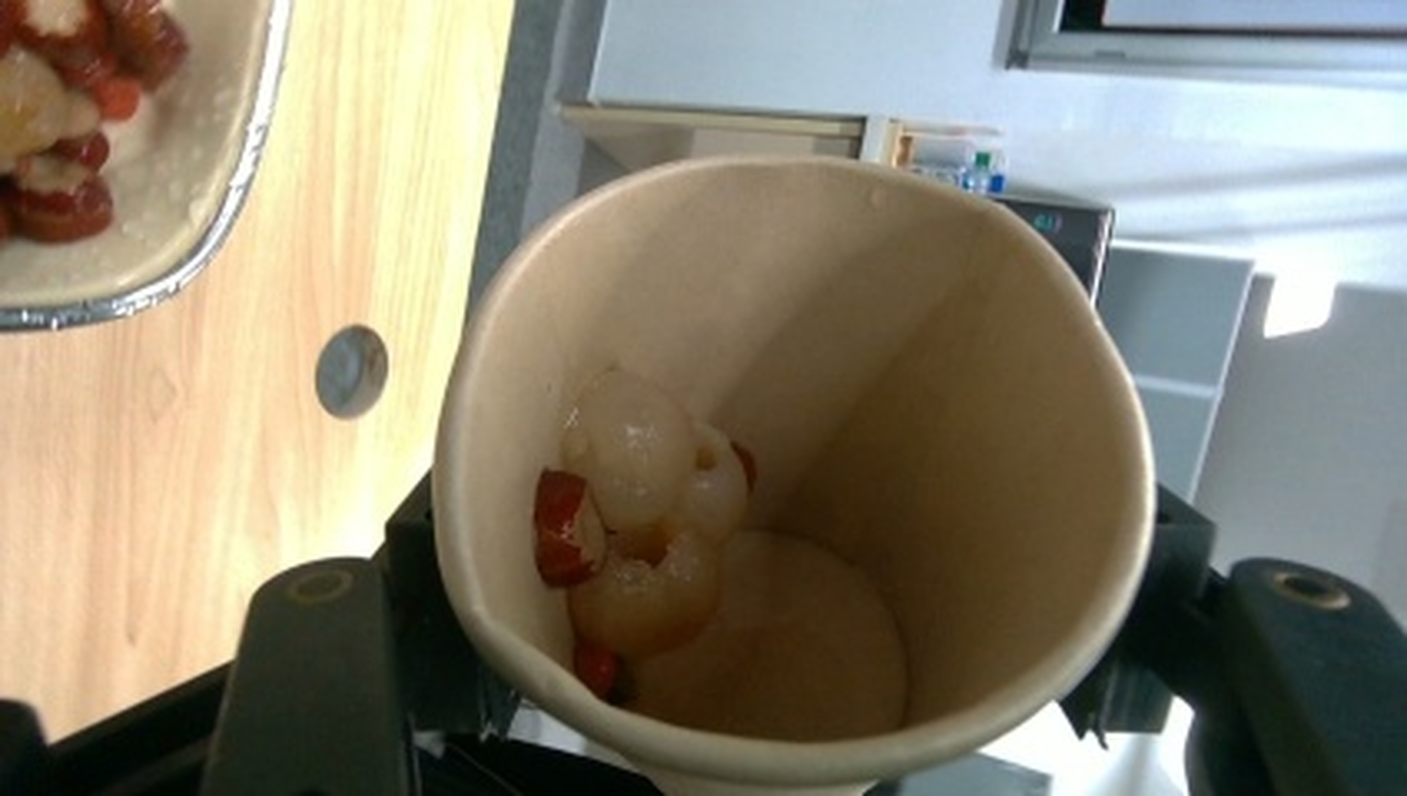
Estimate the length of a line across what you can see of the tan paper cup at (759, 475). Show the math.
Real span: about 6.9 cm
Edge pixels: (436, 475), (1149, 475)
Span in the image = 1149 - 436 = 713 px
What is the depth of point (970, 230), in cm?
9.3
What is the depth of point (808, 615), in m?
0.133
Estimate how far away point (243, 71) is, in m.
0.160
